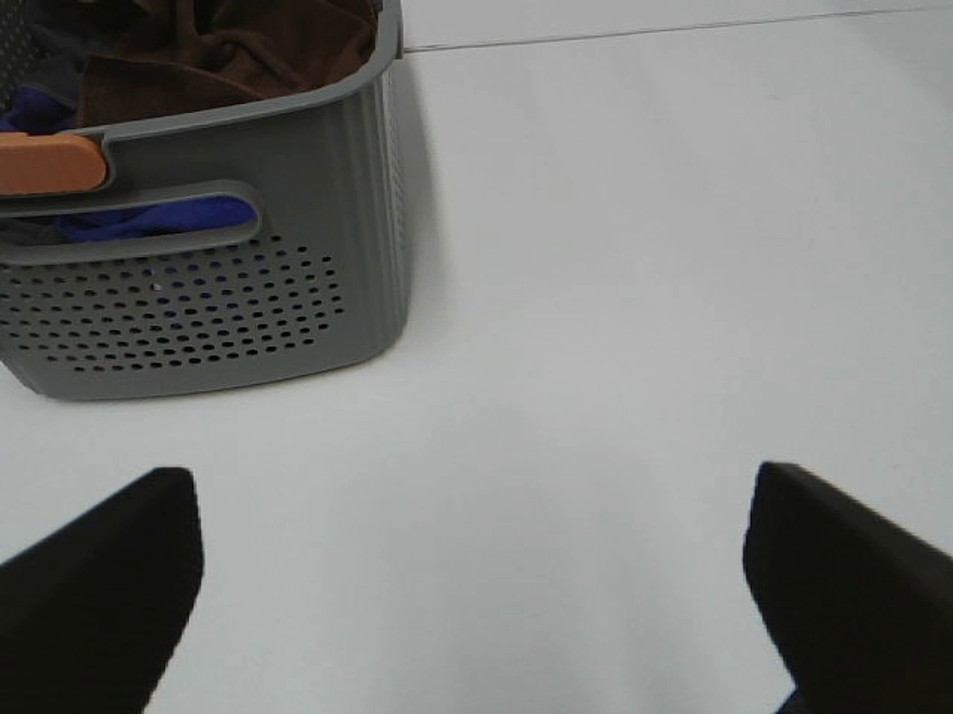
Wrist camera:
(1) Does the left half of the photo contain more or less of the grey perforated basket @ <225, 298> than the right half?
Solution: more
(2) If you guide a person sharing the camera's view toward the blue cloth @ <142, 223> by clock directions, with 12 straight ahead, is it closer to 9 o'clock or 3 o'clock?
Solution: 9 o'clock
